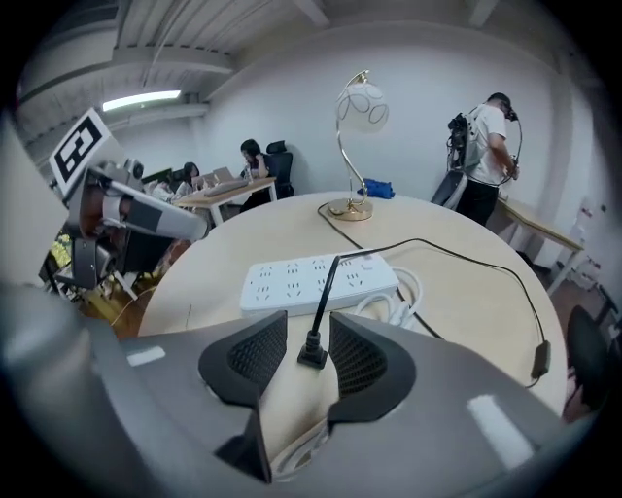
Taking the point at (410, 260) as the reference, how far behind it is the point at (303, 243) in depth?

78 mm

If you stretched a string from the point at (215, 266) straight to the point at (410, 260), how long would it be?

400 mm

Check if the point at (342, 280) is closer to camera than the point at (242, 190).

yes

What's the front-to-back distance from the point at (376, 342) to the point at (265, 124), relative to the camera?

1638 mm

How far does the point at (215, 266) lie from the point of view of this shot?

282 mm

